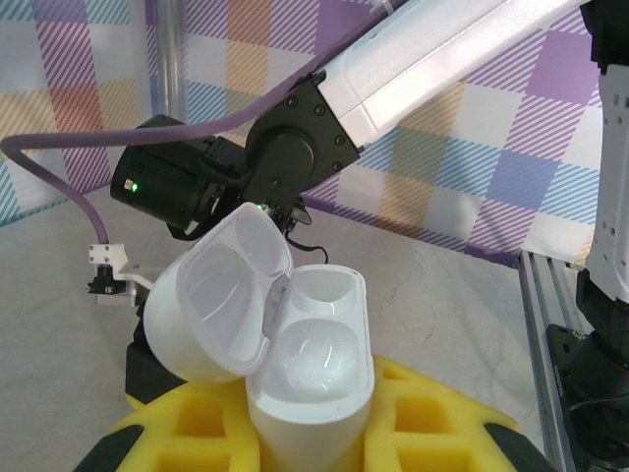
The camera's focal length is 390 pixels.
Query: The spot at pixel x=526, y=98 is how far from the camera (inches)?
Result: About 23.2 inches from the camera.
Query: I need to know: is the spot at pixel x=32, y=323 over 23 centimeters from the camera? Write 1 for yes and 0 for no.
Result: 1
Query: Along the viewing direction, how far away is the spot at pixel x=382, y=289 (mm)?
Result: It's about 527 millimeters away.
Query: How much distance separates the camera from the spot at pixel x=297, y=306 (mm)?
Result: Somewhere near 81 millimeters.
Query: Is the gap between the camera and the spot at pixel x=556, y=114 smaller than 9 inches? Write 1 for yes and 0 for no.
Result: 0
